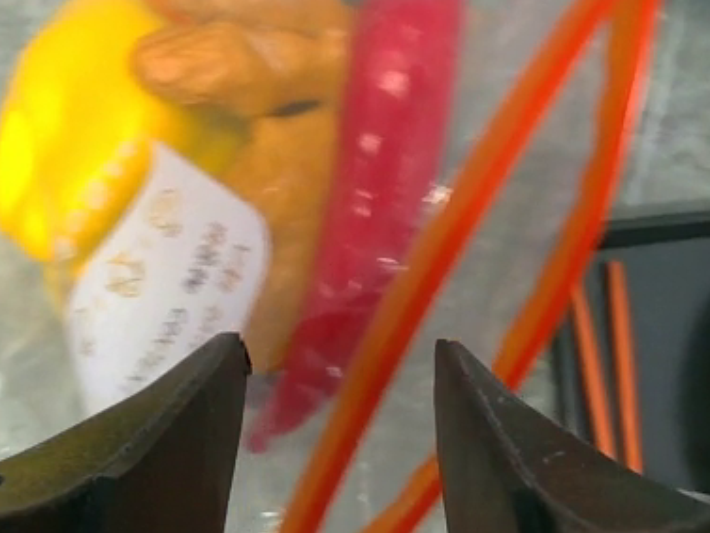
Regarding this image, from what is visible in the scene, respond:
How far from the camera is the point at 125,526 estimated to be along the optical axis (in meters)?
0.080

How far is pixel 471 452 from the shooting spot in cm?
10.4

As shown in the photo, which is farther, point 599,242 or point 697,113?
point 697,113

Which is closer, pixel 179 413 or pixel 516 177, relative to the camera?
pixel 179 413

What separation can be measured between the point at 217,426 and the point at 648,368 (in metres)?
0.356

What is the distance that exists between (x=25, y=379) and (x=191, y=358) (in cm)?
23.7

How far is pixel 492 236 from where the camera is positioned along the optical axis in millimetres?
398

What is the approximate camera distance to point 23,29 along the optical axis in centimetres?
33.4

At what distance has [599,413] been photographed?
15.91 inches

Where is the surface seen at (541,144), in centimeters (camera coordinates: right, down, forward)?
(10.4, -6.8, 40.7)

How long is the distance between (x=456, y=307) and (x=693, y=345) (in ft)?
0.502

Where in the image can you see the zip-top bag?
(174, 281)

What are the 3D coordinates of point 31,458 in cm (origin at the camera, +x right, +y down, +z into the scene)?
(-3.7, 2.2, 8.5)

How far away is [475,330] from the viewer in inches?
15.50

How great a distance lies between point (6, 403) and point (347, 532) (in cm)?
17.3

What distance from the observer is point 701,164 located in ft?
1.435

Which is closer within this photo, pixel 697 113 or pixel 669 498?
pixel 669 498

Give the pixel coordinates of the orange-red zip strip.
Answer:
[490, 164]

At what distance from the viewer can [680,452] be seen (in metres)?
0.424
